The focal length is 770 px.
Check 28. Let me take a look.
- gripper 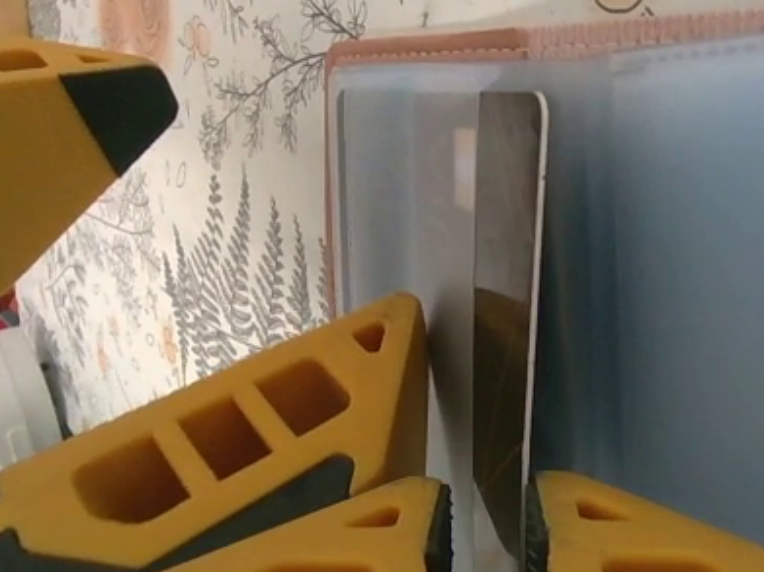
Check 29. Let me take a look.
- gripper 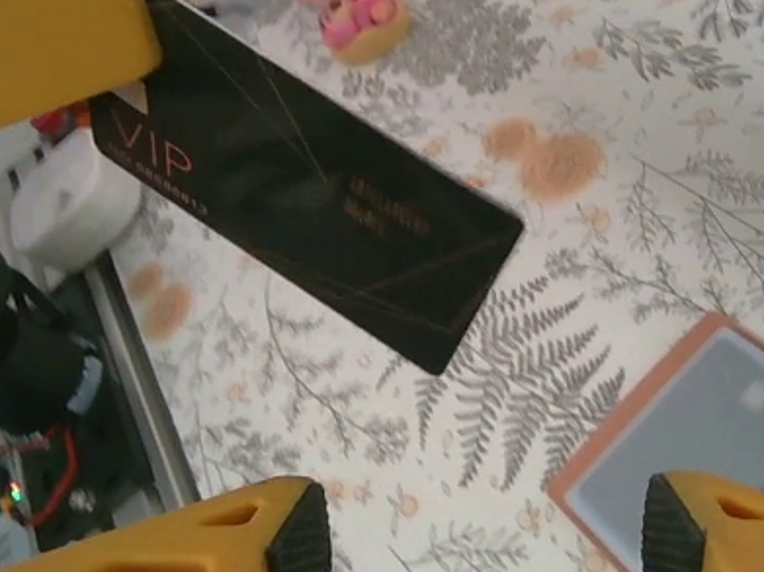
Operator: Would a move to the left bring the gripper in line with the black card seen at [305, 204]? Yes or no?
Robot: Yes
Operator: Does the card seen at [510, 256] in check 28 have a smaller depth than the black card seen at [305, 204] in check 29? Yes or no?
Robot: Yes
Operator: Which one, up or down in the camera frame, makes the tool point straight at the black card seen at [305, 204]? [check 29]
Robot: Up
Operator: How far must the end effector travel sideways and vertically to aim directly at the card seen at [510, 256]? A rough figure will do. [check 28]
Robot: 3 millimetres right, then 24 millimetres up
